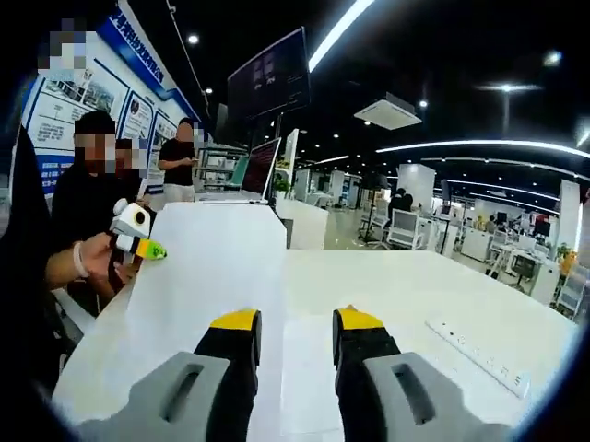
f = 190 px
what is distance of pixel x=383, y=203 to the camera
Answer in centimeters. 343.5
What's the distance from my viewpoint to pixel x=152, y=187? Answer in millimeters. 2236
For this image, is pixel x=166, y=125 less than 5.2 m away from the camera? Yes.
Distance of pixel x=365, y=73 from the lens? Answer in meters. 2.010
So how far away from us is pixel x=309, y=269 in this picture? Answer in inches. 20.0
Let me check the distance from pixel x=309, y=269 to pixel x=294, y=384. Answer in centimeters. 35.3
